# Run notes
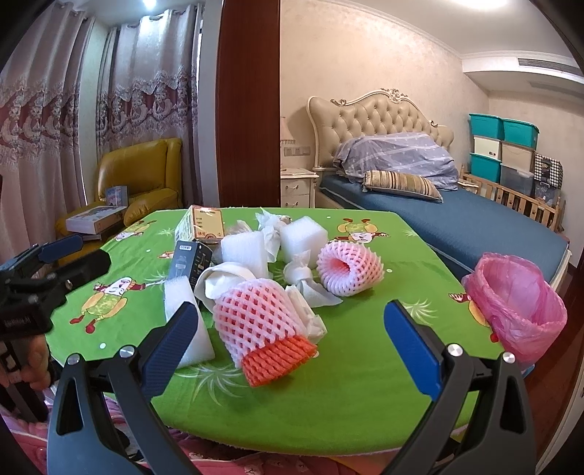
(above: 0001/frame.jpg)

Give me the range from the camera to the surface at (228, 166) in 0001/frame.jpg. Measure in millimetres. Around 896mm.
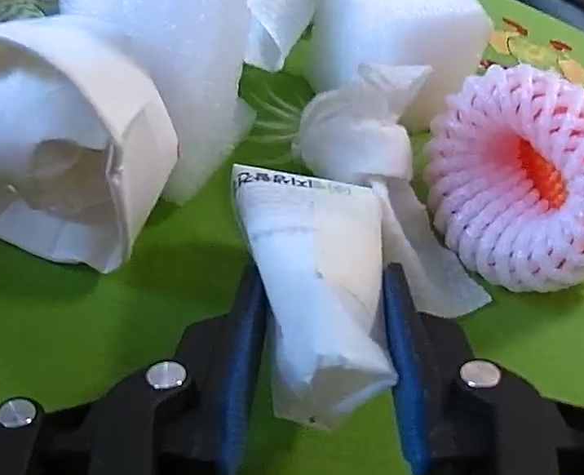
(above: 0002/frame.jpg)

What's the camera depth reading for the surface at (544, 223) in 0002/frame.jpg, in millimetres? Around 146mm.
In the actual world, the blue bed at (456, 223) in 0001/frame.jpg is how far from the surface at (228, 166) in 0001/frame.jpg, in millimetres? Around 1147mm.
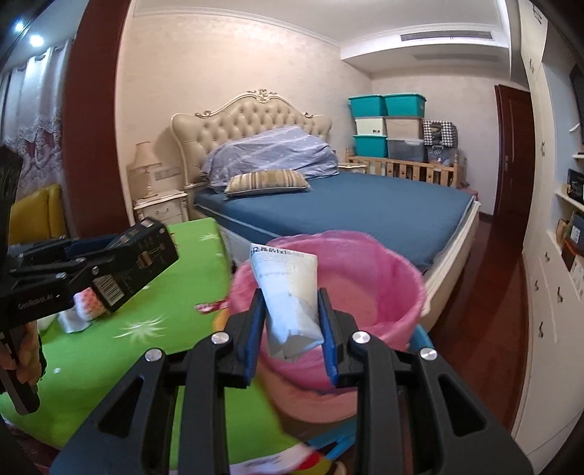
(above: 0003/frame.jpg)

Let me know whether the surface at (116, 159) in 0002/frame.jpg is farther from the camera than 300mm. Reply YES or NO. NO.
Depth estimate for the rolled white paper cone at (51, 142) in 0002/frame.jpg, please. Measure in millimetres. Around 110mm.
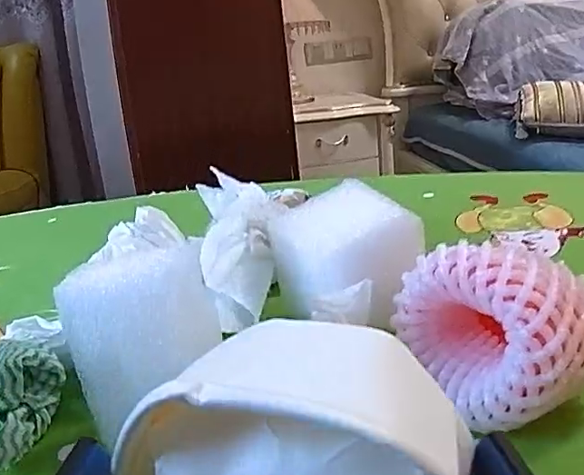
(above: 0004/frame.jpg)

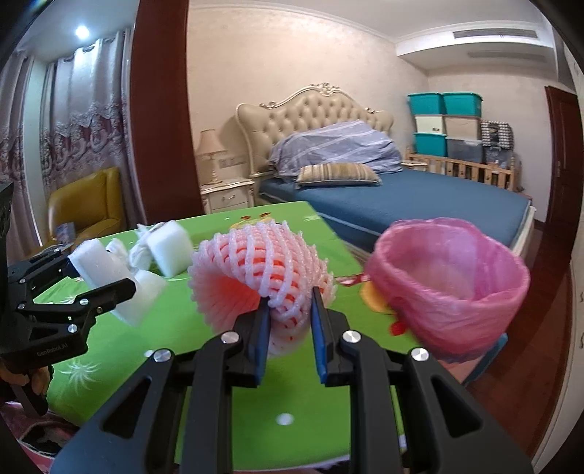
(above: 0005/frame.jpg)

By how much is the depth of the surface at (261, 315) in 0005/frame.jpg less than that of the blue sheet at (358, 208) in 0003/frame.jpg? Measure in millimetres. 970mm.
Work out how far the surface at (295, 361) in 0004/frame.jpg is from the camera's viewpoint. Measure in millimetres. Around 102mm.
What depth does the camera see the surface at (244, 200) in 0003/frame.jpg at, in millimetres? Around 1355mm.
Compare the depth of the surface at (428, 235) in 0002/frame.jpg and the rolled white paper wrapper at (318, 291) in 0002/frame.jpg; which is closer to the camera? The rolled white paper wrapper at (318, 291) in 0002/frame.jpg.
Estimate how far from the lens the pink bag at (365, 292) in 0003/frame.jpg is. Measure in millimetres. Around 353mm.
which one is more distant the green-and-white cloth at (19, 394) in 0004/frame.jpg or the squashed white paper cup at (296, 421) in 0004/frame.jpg The green-and-white cloth.
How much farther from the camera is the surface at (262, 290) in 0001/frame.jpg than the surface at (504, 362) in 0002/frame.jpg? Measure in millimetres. 52mm.
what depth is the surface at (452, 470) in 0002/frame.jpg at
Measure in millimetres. Around 68mm.
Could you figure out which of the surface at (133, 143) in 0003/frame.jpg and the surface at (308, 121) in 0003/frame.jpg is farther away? The surface at (308, 121) in 0003/frame.jpg.
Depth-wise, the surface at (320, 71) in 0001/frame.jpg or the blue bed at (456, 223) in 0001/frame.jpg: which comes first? The blue bed at (456, 223) in 0001/frame.jpg.
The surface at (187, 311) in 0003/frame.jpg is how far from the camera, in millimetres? Around 252mm.
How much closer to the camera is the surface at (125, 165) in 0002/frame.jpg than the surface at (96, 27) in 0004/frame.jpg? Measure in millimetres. 1425mm.
